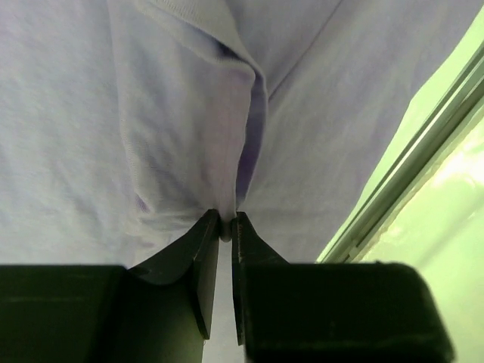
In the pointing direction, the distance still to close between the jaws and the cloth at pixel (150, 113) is 31 mm.
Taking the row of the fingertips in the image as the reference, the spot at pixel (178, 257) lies below it.
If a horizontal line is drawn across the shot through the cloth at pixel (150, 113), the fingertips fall below it.
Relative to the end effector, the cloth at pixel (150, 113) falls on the left.
